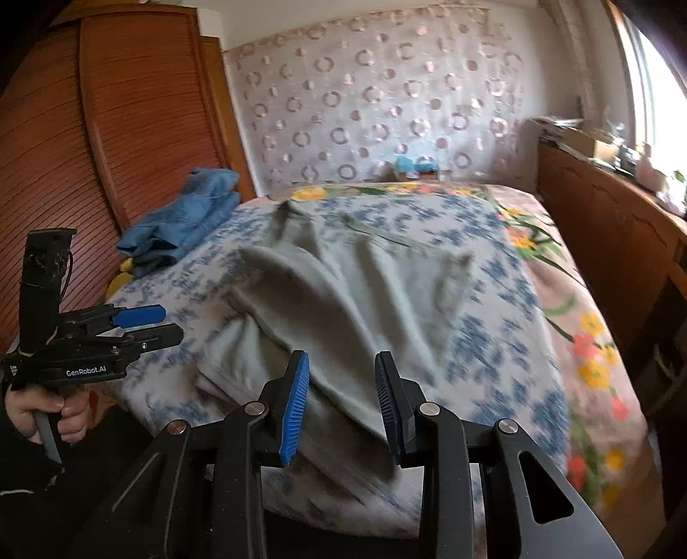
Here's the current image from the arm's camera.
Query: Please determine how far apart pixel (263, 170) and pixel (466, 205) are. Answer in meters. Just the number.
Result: 2.30
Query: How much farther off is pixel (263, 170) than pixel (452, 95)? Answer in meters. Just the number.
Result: 0.82
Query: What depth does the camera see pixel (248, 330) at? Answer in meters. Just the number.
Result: 0.25
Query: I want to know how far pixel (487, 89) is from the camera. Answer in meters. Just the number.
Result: 1.32
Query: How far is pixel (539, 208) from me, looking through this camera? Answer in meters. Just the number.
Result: 1.00
